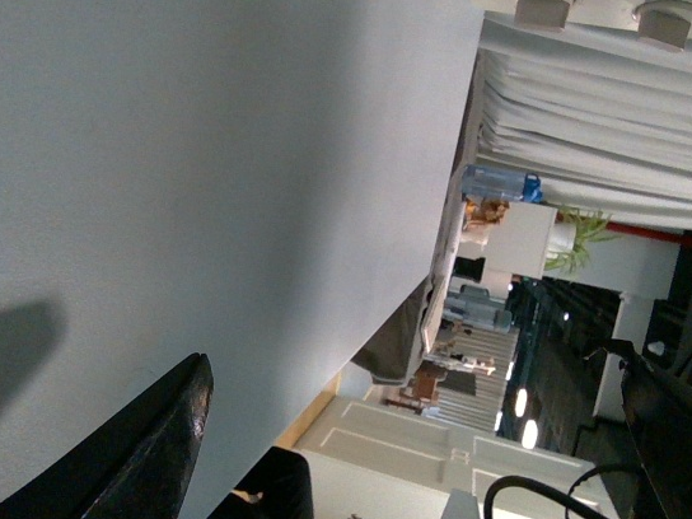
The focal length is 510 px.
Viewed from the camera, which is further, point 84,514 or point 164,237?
point 164,237

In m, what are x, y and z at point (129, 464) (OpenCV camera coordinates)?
(-0.031, 0.030, 0.075)

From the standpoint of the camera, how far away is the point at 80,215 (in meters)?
0.103

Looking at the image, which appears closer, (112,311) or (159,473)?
(159,473)

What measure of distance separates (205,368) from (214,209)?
6.8 cm

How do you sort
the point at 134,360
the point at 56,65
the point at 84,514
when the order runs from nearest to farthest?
1. the point at 84,514
2. the point at 56,65
3. the point at 134,360

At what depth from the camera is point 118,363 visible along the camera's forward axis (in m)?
0.125

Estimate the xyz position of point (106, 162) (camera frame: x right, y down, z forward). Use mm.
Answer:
(-50, -20, 107)

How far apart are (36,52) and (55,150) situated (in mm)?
17

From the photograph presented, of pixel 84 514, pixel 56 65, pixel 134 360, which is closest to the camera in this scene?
pixel 84 514

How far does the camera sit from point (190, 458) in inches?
3.72

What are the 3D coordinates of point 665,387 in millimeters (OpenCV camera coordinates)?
(55, 22, 86)

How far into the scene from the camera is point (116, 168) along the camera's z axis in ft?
0.362

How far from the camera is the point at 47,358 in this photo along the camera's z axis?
101 millimetres

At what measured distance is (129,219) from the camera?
11.8cm

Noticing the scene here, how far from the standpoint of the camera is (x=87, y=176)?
0.338 ft

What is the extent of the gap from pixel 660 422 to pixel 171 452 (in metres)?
0.084

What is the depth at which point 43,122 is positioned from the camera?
0.091 metres

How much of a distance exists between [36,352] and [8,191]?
0.031 metres

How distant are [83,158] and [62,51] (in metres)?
0.020

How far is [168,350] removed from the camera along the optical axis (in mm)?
148

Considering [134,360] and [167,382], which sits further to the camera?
[134,360]

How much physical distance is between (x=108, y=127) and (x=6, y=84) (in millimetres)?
24
